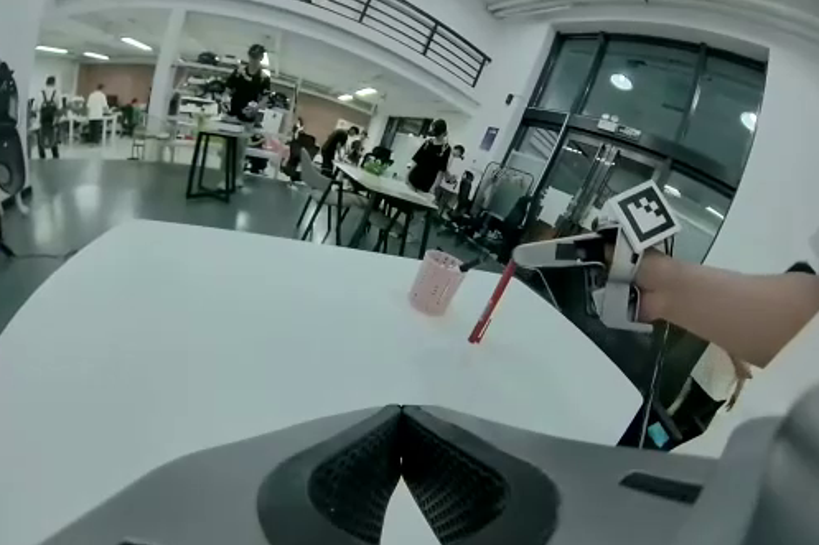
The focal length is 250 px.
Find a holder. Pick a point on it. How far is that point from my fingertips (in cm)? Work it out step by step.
Where the fingertips would meet: pixel (415, 396), depth ≈ 11.0 cm
Holder: pixel (435, 284), depth ≈ 44.8 cm
Ahead = object depth - fingertip depth = 44.8 - 11.0 = 33.8 cm
Right of the fingertips ≈ 6.1 cm
Down from the fingertips ≈ -5.1 cm
Distance = √(ahead² + right² + down²) = √(33.8² + 6.1² + (-5.1)²) = 34.7 cm
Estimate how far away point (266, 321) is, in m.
0.30
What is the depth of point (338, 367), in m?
0.29
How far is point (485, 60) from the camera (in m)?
3.92
